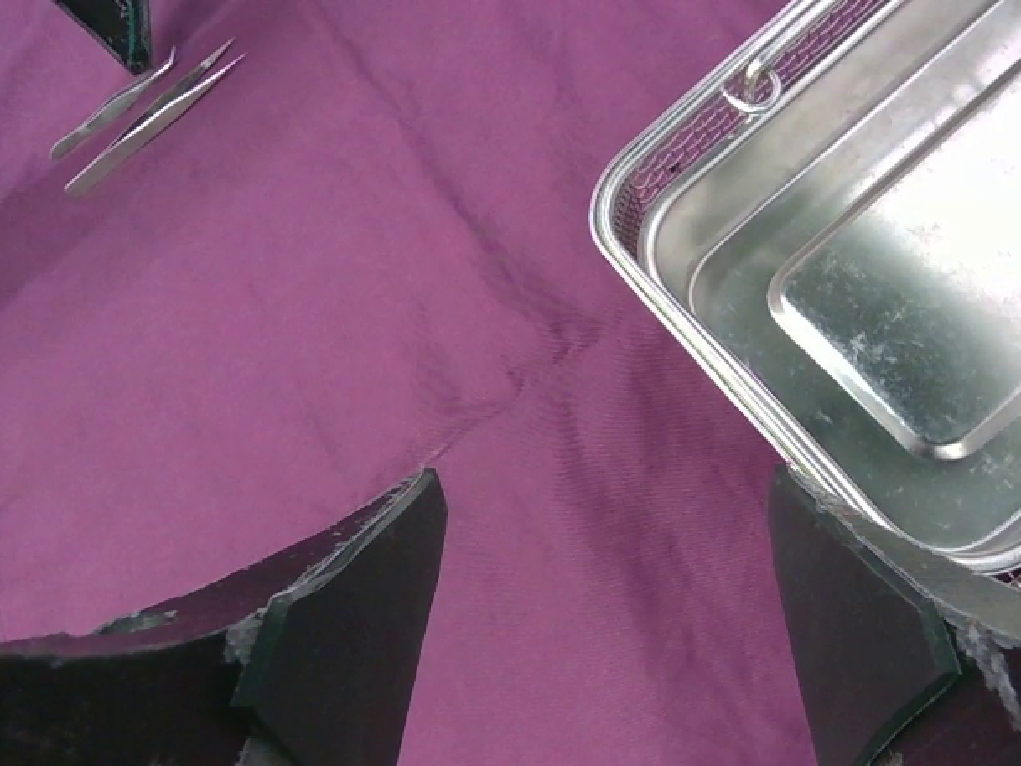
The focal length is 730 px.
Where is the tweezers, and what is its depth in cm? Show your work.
Pixel: (178, 99)
Endpoints: (69, 195), (206, 74)
Span in pixels = sqrt((206 - 69)^2 + (195 - 74)^2) = 183 px
Actual span: about 10.6 cm
Distance from the camera = focal length * actual span / span in pixels = 730 * 10.6 / 183 = 42.3 cm
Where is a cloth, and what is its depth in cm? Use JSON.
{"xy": [321, 309], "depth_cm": 34.2}
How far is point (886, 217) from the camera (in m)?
0.27
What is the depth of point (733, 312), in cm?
27.5
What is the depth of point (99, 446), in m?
0.36
